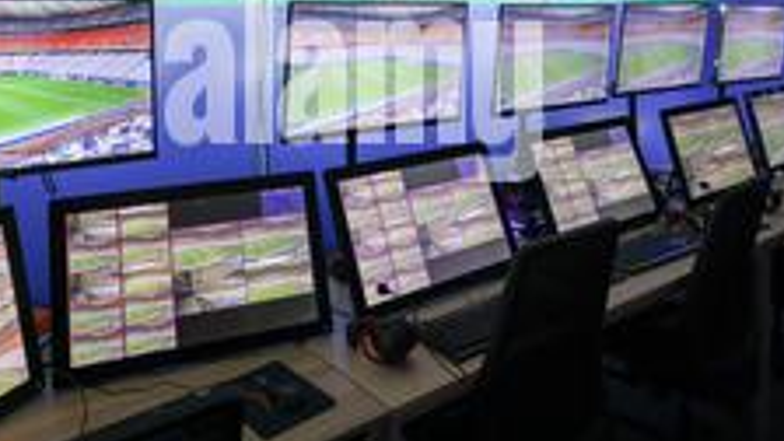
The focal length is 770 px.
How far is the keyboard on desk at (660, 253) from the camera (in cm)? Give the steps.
Opposite edges: (616, 264), (696, 239)
Real span ≈ 28.3 cm
Span in pixels = √((696 - 616)² + (264 - 239)²) = 84 px
Depth = focal length · real span / span in pixels = 770 · 28.3 / 84 = 259.4 cm
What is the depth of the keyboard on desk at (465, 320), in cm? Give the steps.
Opposite edges: (422, 342), (501, 297)
Real span ≈ 22.8 cm
Span in pixels = √((501 - 422)² + (342 - 297)²) = 91 px
Depth = focal length · real span / span in pixels = 770 · 22.8 / 91 = 192.9 cm
